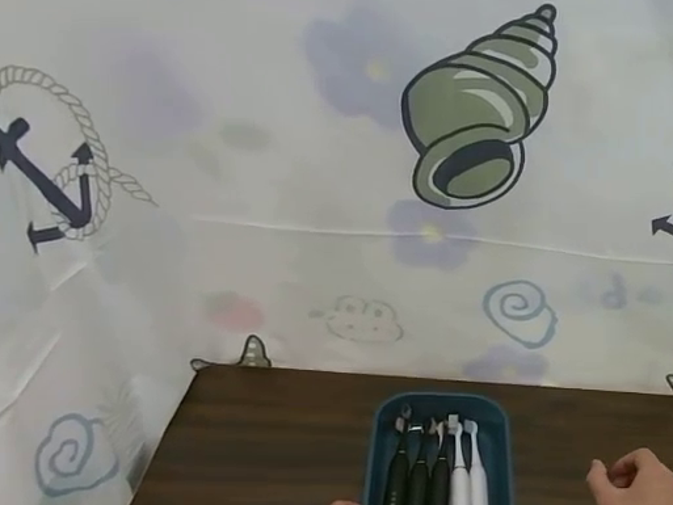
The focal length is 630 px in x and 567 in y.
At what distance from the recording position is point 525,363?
0.857 meters

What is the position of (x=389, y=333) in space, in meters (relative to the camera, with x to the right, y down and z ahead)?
(0.065, 0.117, 0.852)

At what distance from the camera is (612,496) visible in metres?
0.518

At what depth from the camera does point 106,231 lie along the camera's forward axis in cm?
74.0

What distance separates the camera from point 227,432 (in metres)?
0.803

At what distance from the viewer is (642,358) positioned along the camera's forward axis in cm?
81.1

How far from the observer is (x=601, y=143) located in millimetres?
613

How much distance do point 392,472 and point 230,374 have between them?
0.273 meters

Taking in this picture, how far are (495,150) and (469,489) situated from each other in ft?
1.399

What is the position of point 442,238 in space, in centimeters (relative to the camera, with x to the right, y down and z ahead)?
(11.8, -2.0, 74.2)

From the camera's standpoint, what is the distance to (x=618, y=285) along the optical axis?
2.401ft

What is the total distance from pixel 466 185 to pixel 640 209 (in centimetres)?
19.4

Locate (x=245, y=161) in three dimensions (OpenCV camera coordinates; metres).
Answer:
(-0.087, -0.100, 0.732)

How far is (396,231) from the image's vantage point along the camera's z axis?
2.449 feet

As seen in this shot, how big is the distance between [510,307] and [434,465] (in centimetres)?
23.8

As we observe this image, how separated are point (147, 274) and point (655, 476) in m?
0.602

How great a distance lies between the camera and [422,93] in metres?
0.627
